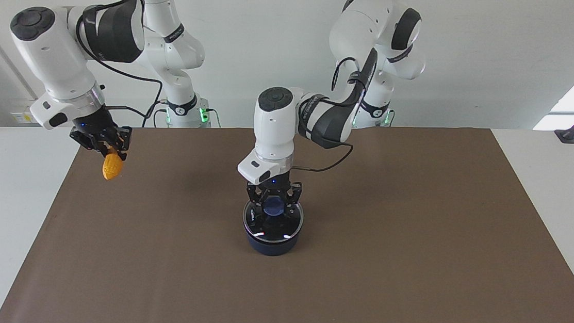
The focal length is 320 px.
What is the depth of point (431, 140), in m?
1.207
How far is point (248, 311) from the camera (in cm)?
83.4
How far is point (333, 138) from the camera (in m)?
0.645
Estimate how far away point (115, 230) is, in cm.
97.2
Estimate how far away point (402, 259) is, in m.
0.924
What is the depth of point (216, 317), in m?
0.825
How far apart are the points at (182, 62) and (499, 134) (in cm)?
123.9
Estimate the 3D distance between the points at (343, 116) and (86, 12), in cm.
50.9
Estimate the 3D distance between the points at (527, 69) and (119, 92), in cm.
234.1
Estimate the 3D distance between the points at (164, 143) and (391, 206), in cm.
84.2
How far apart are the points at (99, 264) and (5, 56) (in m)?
1.475
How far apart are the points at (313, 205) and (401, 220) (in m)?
0.280
